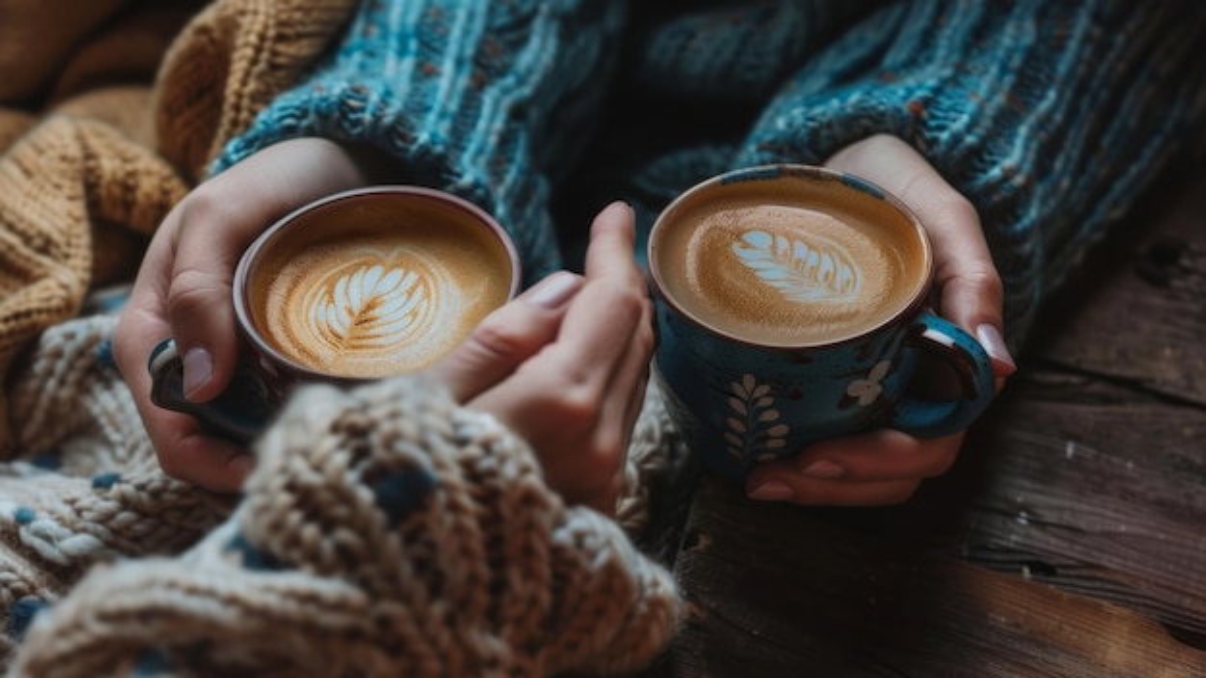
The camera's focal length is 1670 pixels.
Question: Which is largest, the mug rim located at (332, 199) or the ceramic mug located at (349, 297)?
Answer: The ceramic mug, I'd say.

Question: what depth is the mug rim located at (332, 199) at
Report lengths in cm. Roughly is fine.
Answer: Estimated at 54 centimetres.

